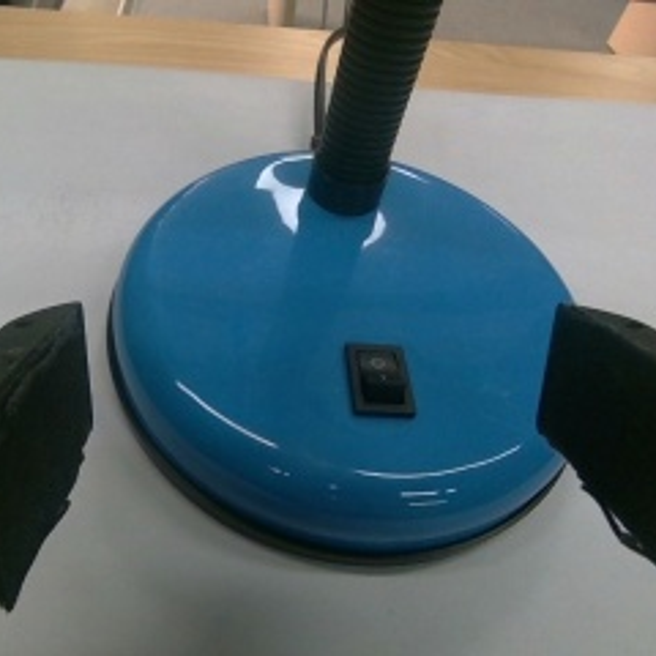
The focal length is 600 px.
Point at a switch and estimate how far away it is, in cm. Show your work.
Pixel: (375, 364)
Edges: (351, 381), (408, 381)
Size in pixels = 408 − 351 = 57 px
Actual size ≈ 1.5 cm
Distance = focal length × actual size / size in pixels = 600 × 1.5 / 57 = 15.8 cm
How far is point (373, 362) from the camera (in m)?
0.151
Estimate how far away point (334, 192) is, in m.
0.185
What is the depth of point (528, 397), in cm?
15.3
